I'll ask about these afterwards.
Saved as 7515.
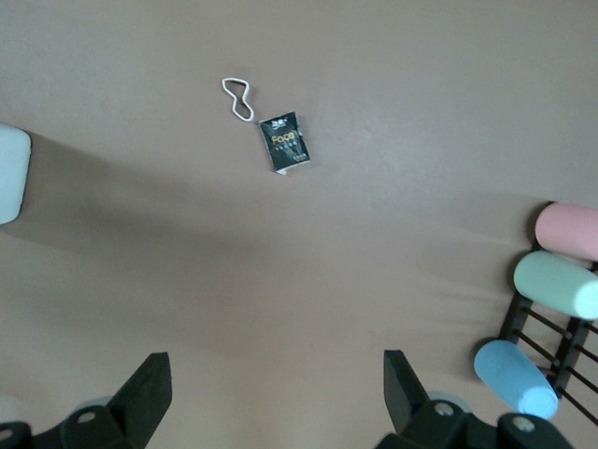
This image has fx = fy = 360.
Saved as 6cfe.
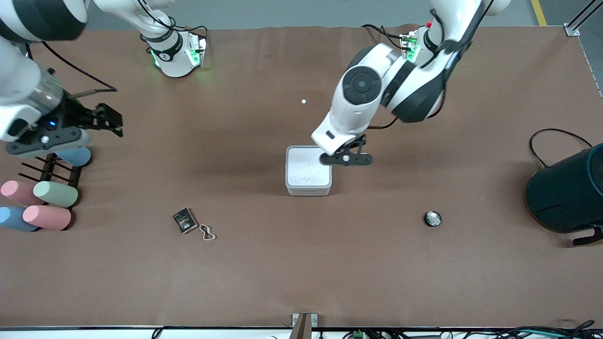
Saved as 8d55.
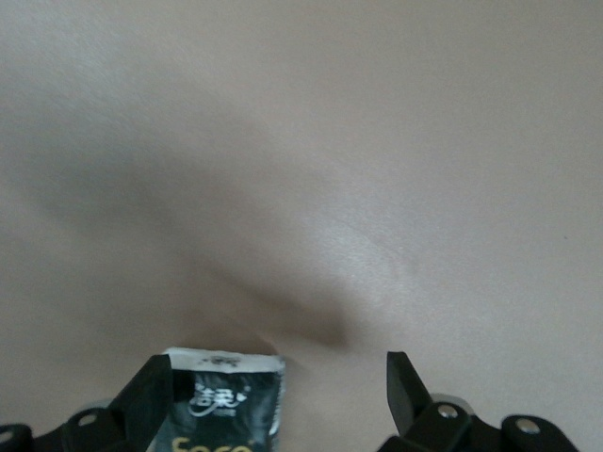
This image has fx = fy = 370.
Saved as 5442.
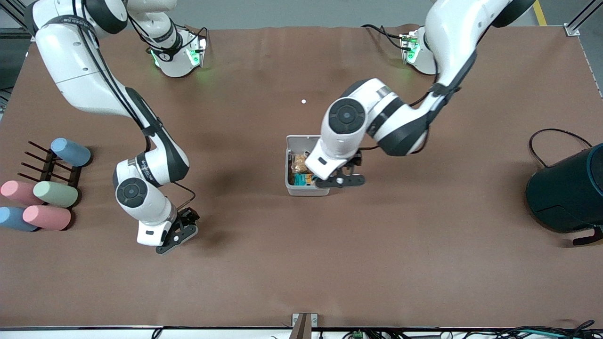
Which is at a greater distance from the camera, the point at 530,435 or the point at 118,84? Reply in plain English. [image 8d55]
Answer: Between the point at 530,435 and the point at 118,84, the object deeper in the scene is the point at 118,84.
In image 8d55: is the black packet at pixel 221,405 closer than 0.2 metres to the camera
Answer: yes
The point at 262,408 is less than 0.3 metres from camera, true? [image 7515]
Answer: no
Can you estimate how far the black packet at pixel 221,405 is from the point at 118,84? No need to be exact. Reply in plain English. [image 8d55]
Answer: The straight-line distance between the point at 118,84 and the black packet at pixel 221,405 is 0.14 metres.
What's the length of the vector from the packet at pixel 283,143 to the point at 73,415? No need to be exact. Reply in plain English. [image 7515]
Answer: Measured point to point, the packet at pixel 283,143 and the point at 73,415 are 0.44 metres apart.
